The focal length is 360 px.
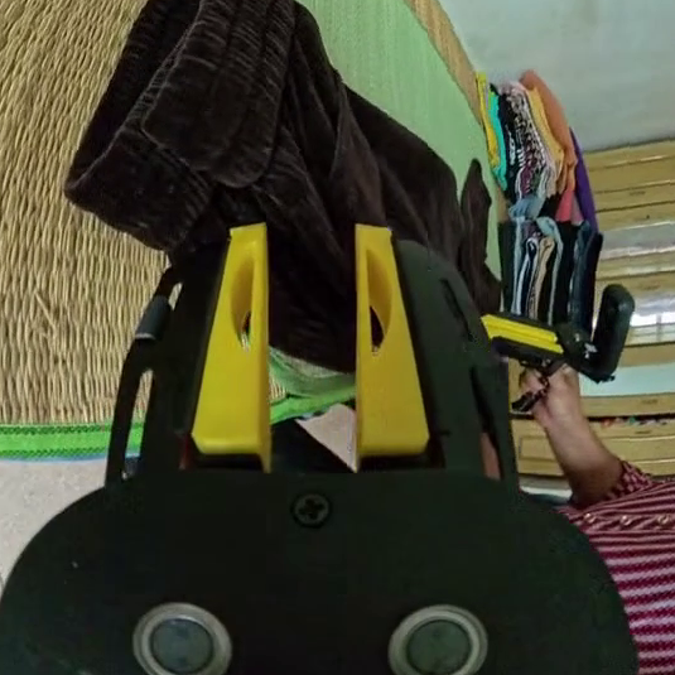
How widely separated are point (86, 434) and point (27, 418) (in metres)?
0.030

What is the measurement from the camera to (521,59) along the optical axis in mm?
880

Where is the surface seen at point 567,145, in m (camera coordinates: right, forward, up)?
(0.757, 0.892, 0.557)

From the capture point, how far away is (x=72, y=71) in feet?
0.386

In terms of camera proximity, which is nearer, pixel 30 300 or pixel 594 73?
pixel 30 300

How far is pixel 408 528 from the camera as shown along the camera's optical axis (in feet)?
0.179

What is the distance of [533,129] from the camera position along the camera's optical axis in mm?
934

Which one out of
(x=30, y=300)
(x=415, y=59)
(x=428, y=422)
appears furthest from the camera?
(x=415, y=59)

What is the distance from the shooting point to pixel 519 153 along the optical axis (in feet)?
3.230

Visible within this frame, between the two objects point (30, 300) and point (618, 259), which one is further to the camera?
point (618, 259)

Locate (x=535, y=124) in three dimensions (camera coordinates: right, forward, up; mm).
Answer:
(675, 922, 649)

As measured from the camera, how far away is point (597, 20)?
2.048ft

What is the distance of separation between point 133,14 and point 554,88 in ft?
4.958

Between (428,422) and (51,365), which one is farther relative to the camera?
(51,365)

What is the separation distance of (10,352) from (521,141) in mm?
1311

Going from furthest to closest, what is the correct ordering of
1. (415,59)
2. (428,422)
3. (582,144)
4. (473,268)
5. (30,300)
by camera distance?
1. (582,144)
2. (473,268)
3. (415,59)
4. (30,300)
5. (428,422)

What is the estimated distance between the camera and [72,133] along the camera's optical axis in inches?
5.03

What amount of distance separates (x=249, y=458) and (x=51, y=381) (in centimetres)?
13.2

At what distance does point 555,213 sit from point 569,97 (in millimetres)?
494

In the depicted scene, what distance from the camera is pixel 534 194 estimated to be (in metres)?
1.142

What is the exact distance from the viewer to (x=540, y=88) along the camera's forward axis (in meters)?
0.905

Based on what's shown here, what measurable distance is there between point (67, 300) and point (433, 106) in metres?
0.696

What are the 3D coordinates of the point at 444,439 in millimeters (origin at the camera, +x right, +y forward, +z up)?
(22, 71, -21)
